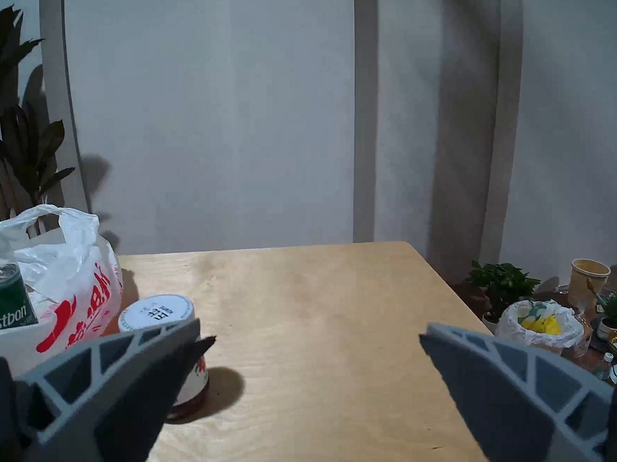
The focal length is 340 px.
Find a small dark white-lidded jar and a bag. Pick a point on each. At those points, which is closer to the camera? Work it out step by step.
Small dark white-lidded jar: pixel (156, 310), depth ~ 25.1 cm
Bag: pixel (570, 334), depth ~ 107.4 cm
Comparison: 25.1 < 107.4
Closer to the camera: small dark white-lidded jar
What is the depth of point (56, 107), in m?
1.341
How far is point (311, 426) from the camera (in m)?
0.257
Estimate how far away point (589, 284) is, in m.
1.454
